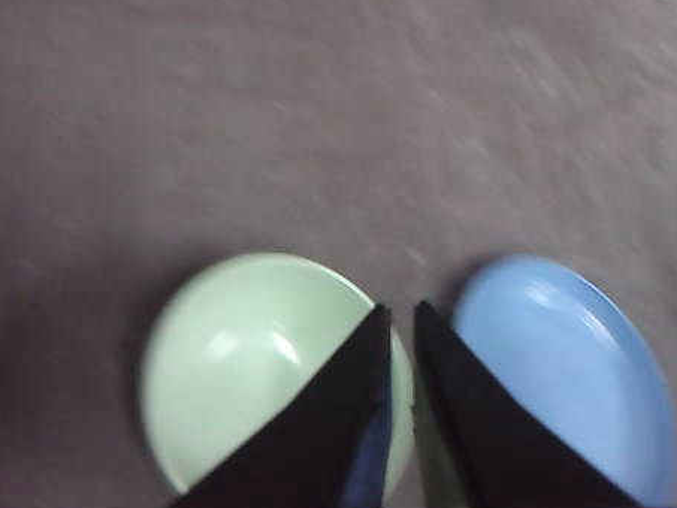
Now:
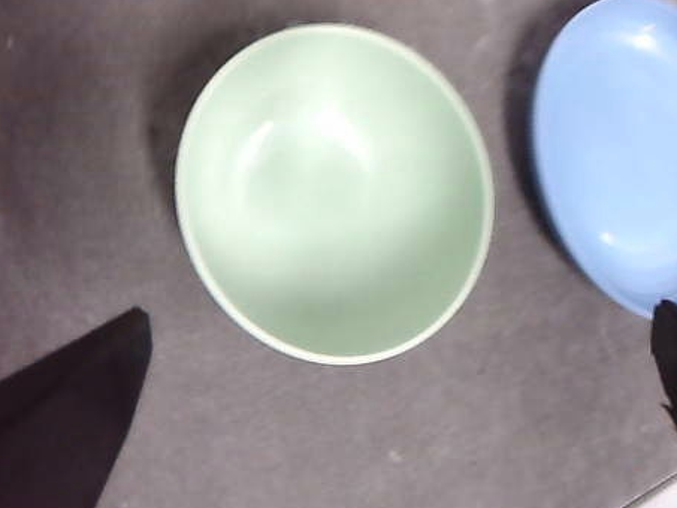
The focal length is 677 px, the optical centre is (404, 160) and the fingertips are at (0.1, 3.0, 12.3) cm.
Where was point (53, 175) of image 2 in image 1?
[39, 374]
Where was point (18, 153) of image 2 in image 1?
[16, 353]
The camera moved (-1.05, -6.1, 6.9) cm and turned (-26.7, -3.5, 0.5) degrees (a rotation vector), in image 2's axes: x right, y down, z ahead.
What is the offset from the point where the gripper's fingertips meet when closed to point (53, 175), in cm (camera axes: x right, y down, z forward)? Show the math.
Same point in image 1: (39, 374)
Lens distortion: small
With the camera's turn undone = (39, 374) rotated by (26.7, 3.5, -0.5) degrees = (103, 52)
Disparity in y = 52 − 175 = -123 px
Pixels from centre = 52 − 160 = -108 px
Depth = (focal length × move down − pixels from centre × move ahead) / disparity = (677 × (-6.1) − (-108) × 6.9) / (-123) = (-4129.7 − (-745.2)) / (-123) = -3384.5 / (-123) = 27.5 cm
Right of the camera = (x − centre x) × depth / focal length = (53 − 404) × 27.5 / 677 = -14.3 cm
Down from the camera = (y − centre y) × depth / focal length = (175 − 160) × 27.5 / 677 = 0.6 cm
From the fingertips = (right, down, depth) − fingertips = (-14.3, 0.6, 27.5) − (0.1, 3.0, 12.3) = (-14.4, -2.4, 15.2) cm
Would closing now pinch that exact spot? no
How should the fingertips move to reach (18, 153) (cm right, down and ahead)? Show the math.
Same point in image 1: (16, 353)
Lens distortion: small
With the camera's turn undone = (16, 353) rotated by (26.7, 3.5, -0.5) degrees = (77, 33)
Disparity in y = 33 − 153 = -120 px
Pixels from centre = 33 − 160 = -127 px
Depth = (focal length × move down − pixels from centre × move ahead) / disparity = (677 × (-6.1) − (-127) × 6.9) / (-120) = (-4129.7 − (-876.3)) / (-120) = -3253.4 / (-120) = 27.1 cm
Right of the camera ≈ -15.3 cm
Down from the camera ≈ -0.3 cm
From the fingertips = (right, down, depth) − fingertips = (-15.3, -0.3, 27.1) − (0.1, 3.0, 12.3) = (-15.4, -3.3, 14.8) cm
Would closing now pinch that exact spot? no
